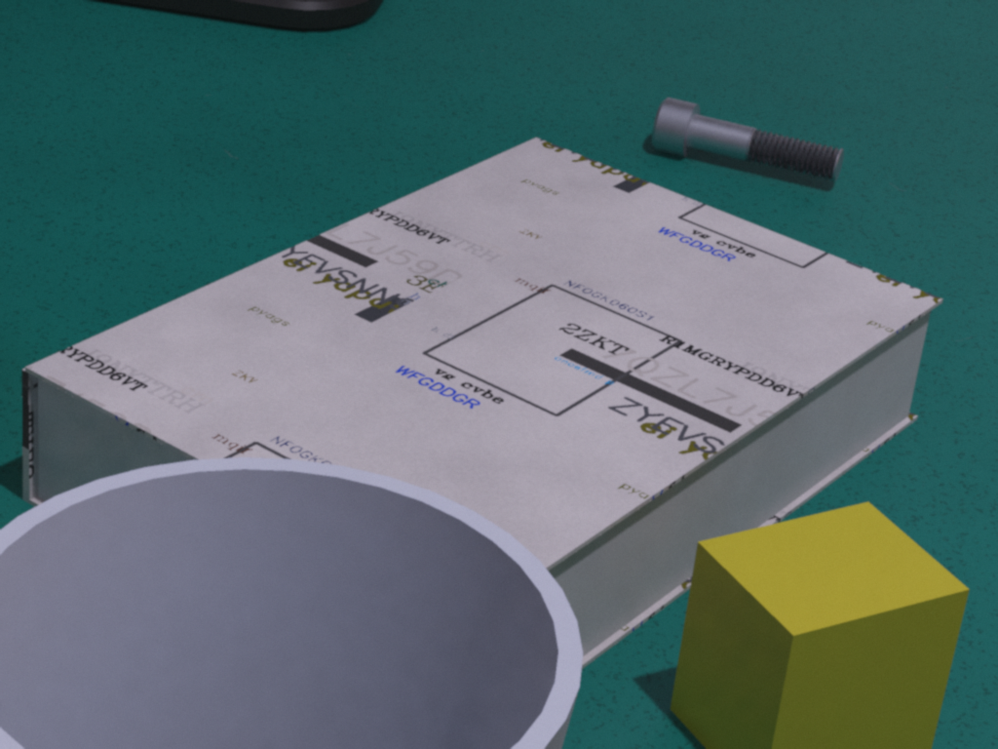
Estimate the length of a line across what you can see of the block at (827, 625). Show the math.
True span ~ 5.0 cm
Edge pixels: (684, 625), (960, 625)
Span in the image = 960 - 684 = 276 px
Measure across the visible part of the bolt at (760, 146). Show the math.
True span ~ 5.4 cm
Edge pixels: (654, 121), (841, 165)
Span in the image = sqrt((841 - 654)**2 + (165 - 121)**2) = 192 px
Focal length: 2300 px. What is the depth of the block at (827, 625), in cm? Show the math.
Depth = focal length * true span / span in the image = 2300 * 5.0 / 276 = 41.7 cm
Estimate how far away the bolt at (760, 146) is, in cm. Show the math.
Depth = focal length * true span / span in the image = 2300 * 5.4 / 192 = 64.7 cm
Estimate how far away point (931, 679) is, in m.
0.421
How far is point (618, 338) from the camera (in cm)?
49.6
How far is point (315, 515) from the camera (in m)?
0.312
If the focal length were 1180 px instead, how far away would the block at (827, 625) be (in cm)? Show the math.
Depth = focal length * true span / span in the image = 1180 * 5.0 / 276 = 21.4 cm
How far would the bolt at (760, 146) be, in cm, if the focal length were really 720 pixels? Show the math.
Depth = focal length * true span / span in the image = 720 * 5.4 / 192 = 20.3 cm
